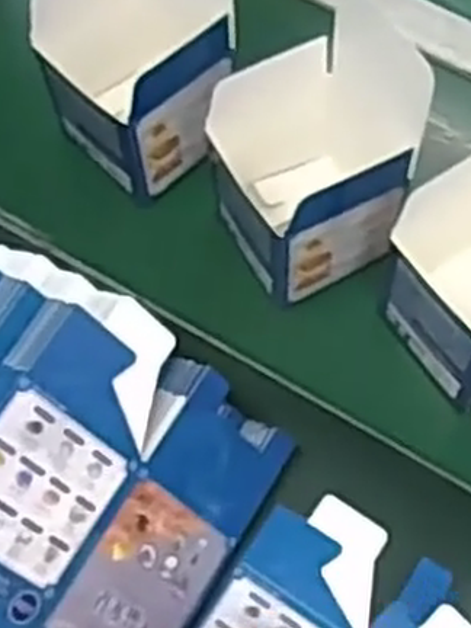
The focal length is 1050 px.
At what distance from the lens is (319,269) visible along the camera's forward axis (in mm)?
599

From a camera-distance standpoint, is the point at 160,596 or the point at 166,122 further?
the point at 166,122

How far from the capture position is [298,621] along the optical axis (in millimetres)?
557

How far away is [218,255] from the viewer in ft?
2.146

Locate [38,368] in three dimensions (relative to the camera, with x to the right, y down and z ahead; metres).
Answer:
(-0.086, 0.023, 0.478)

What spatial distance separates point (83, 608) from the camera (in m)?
0.509

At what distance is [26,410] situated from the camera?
47.7cm

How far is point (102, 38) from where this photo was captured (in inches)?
24.63

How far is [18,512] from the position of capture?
0.481 metres

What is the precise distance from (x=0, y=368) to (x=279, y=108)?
0.701ft

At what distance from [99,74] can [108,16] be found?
39 millimetres

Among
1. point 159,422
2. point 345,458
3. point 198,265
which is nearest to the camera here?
point 159,422

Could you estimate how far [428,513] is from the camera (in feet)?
1.868

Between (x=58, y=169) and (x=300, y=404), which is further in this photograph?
(x=58, y=169)

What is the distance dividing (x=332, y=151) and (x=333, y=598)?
0.895 ft

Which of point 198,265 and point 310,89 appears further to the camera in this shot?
point 198,265

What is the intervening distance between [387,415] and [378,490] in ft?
0.235

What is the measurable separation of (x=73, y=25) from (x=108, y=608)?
12.48 inches

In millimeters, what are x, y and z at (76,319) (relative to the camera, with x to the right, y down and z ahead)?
(-71, 2, 484)

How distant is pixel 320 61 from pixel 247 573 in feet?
0.908

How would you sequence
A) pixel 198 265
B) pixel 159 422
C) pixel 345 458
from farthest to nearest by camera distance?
pixel 198 265 → pixel 345 458 → pixel 159 422

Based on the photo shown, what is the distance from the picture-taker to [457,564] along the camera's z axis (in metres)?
0.568

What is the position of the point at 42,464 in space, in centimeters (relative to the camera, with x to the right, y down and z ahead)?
(-8.4, 6.6, 48.6)
